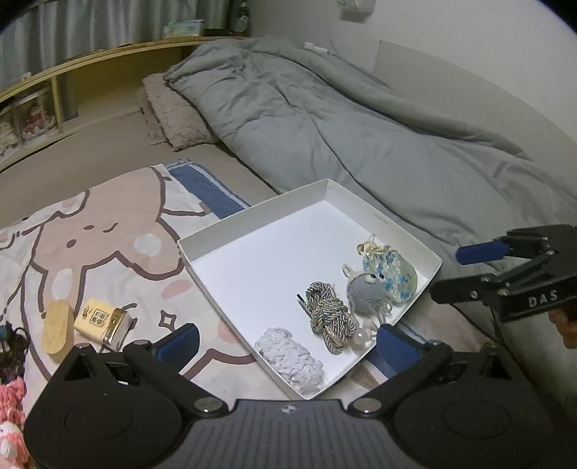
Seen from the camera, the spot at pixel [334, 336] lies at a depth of 320 millimetres.
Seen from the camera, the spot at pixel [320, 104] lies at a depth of 614 millimetres.
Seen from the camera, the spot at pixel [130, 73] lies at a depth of 868 millimetres.
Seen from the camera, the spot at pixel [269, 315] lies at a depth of 353 millimetres.
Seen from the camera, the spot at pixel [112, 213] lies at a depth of 450 millimetres.
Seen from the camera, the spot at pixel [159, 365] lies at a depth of 77 millimetres.
